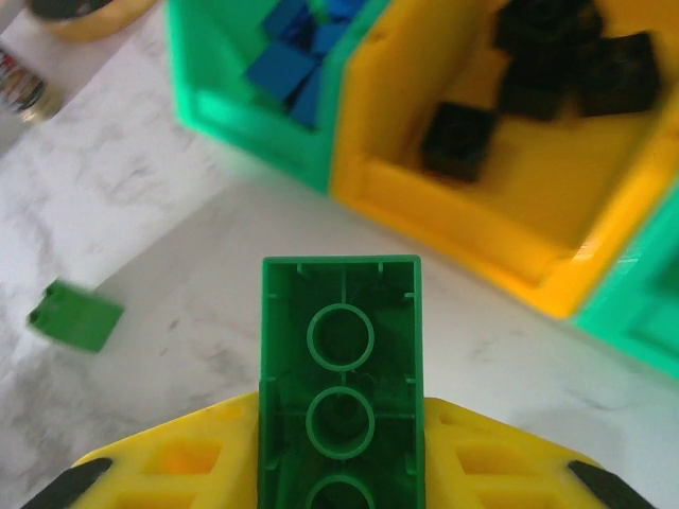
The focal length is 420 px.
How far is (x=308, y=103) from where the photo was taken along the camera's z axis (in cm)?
22.7

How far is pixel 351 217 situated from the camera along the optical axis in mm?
238

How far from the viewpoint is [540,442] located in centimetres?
6.9

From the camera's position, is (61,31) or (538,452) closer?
(538,452)

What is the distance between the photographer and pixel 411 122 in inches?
8.68

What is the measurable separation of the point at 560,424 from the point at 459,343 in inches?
2.11

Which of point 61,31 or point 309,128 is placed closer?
point 309,128

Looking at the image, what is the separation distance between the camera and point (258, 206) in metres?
0.258

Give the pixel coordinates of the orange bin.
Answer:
(477,228)

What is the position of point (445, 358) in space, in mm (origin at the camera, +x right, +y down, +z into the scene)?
(51, 49, 201)

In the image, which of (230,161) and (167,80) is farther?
(167,80)

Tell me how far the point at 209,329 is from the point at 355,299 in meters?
0.173

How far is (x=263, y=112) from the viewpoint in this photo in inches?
8.57

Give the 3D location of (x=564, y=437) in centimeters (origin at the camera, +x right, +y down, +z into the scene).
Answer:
(9.7, 7.7, 17.7)

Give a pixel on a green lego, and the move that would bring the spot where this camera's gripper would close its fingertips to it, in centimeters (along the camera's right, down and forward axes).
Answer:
(340, 361), offset (0.0, -1.6, -1.0)

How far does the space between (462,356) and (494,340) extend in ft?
0.056

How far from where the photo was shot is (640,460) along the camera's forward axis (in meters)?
0.168

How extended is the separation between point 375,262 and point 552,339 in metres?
0.148

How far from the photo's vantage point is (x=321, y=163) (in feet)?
0.667
